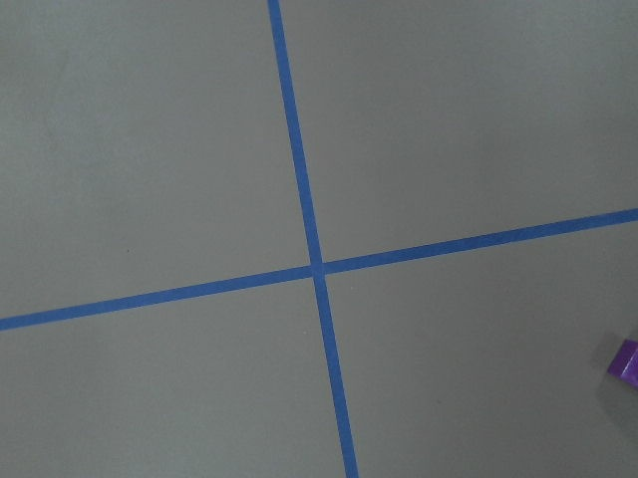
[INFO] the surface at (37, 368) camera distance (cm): 41.1
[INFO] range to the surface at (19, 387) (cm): 41.0
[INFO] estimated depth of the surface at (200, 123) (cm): 43.5
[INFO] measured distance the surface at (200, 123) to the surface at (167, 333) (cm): 19.5
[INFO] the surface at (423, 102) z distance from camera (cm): 43.1
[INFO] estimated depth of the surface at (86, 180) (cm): 43.0
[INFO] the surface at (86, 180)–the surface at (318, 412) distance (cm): 29.9
